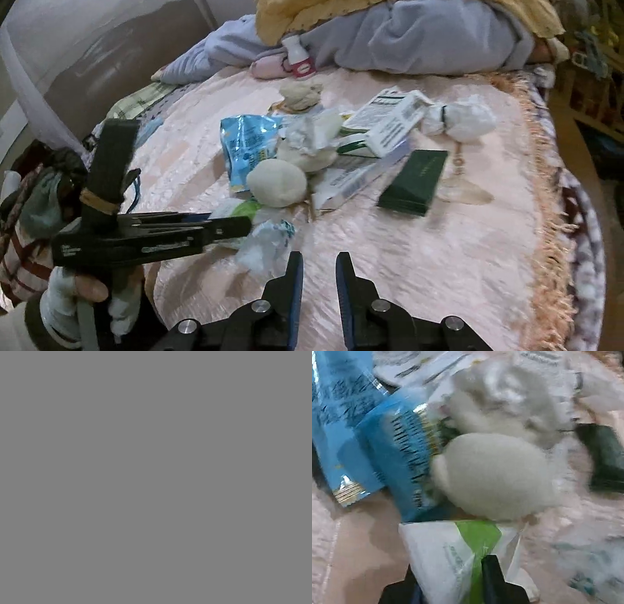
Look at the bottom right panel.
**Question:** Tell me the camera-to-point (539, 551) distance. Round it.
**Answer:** 16 centimetres.

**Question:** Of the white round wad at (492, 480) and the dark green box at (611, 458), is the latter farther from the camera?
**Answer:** Yes.

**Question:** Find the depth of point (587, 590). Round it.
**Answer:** 15 centimetres.

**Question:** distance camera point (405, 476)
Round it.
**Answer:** 14 centimetres.

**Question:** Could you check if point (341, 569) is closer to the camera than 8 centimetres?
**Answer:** No.

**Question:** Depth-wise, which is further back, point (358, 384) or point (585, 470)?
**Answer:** Point (585, 470).

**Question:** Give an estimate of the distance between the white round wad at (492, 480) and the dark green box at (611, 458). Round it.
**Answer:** 13 centimetres.

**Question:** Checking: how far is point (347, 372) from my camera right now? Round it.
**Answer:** 15 centimetres.

